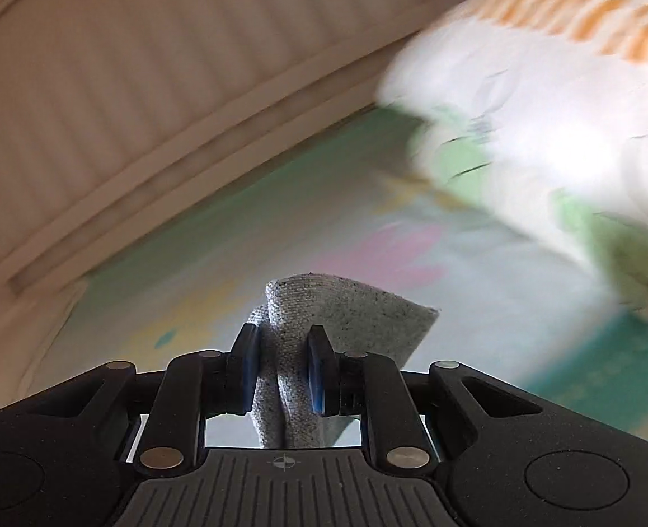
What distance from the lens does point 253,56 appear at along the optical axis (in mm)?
1114

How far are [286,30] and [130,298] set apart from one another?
88.0 centimetres

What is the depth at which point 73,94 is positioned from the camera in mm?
1049

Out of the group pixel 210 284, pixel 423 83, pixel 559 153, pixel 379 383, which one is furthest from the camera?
pixel 210 284

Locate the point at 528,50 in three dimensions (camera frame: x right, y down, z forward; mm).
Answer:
(188, -185, 308)

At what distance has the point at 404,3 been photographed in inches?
43.73

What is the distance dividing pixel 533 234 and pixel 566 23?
8.94 inches

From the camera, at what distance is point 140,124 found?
3.738ft

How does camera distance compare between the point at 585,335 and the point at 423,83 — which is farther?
the point at 423,83

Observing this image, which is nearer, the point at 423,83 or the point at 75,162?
the point at 423,83

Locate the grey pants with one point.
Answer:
[343, 313]

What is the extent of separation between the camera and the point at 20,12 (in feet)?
2.884

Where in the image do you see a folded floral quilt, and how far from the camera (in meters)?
(568, 135), 0.261 meters

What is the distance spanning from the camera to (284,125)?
47.49 inches

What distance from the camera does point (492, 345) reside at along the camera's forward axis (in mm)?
368

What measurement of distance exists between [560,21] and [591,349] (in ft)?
0.914

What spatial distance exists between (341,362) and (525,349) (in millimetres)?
300

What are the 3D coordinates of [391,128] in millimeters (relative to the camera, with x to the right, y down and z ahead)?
(184, -354, 1062)

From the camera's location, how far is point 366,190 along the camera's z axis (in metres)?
0.817
